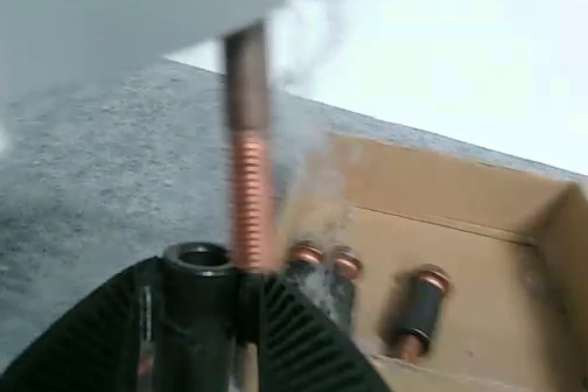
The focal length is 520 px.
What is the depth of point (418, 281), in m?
0.260
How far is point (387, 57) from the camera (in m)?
0.430
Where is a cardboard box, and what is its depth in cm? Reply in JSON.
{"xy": [413, 188], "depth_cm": 31.7}
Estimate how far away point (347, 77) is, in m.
0.453
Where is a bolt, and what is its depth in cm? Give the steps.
Position in the image: (431, 281)
Endpoints: (405, 309), (437, 318)
Size in the image = √((437 − 405)² + (318 − 309)²) = 33 px
Actual size ≈ 1.5 cm
Depth = focal length × actual size ÷ size in the image = 520 × 1.5 ÷ 33 = 23.6 cm
